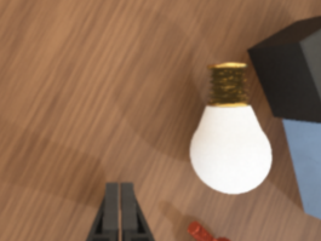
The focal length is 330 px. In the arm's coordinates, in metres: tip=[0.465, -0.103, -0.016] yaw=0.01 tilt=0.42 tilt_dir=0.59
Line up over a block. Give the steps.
Block: at (317, 67)
Spot straight below the gripper: (115, 194)
Gap right in the picture ≈ 0.075 m
Gap up in the picture ≈ 0.050 m
Picture right, in the arm's axes = (cos(yaw), sin(yaw)) = (cos(0.01), sin(0.01)) = (1.000, 0.010)
Picture up, in the arm's axes = (-sin(yaw), cos(yaw)) = (-0.010, 1.000)
Move = gap right × picture right + gap up × picture up = 0.075 × (1.000, 0.010) + 0.050 × (-0.010, 1.000) = (0.074, 0.051) m
New position = tip + move = (0.465, -0.103) + (0.074, 0.051) = (0.539, -0.052) m
Distance to move = √(0.074² + 0.051²) = 0.090 m
Lined up to begin with (within 0.02 m)? 0.090 ≥ 0.02, so no
